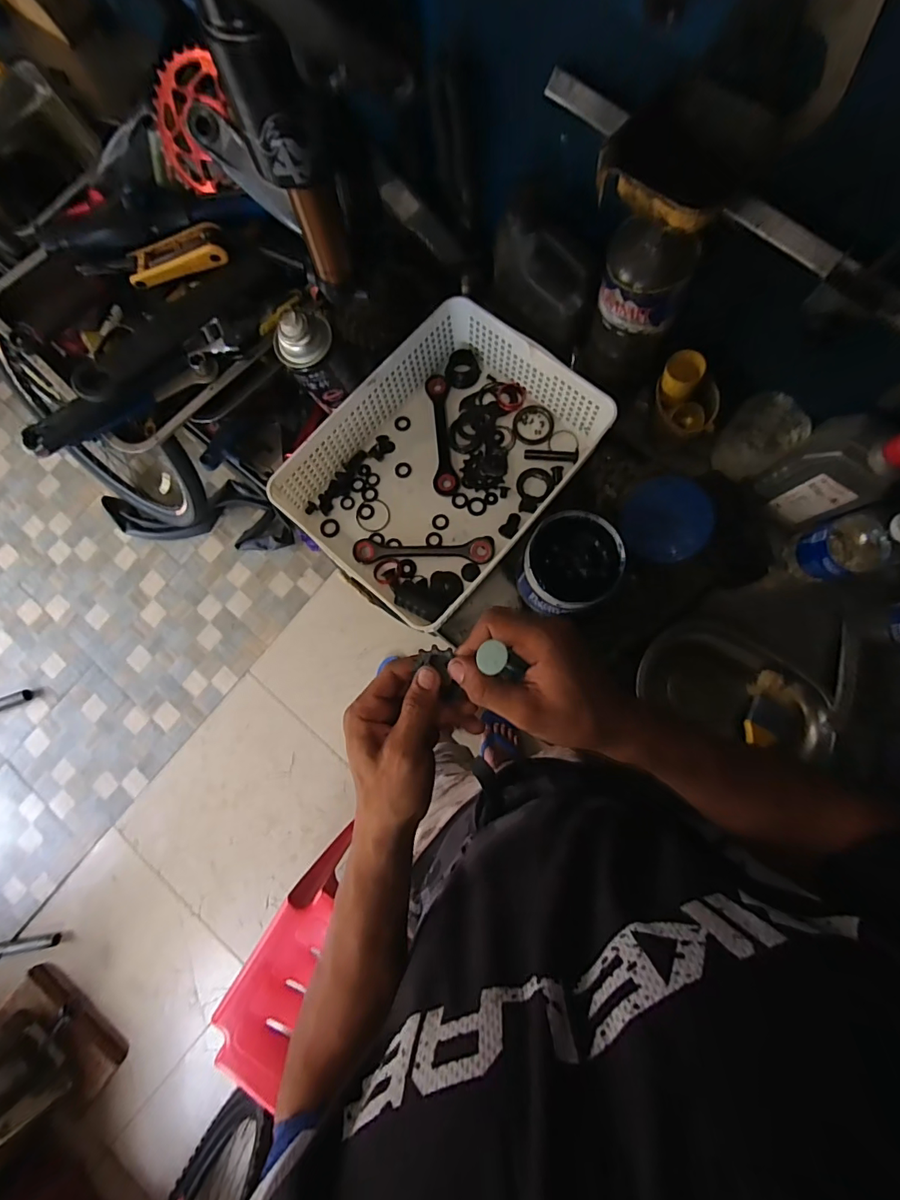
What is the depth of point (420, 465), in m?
0.518
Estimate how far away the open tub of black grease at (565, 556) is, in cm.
53.7
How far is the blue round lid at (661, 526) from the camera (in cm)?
57.9
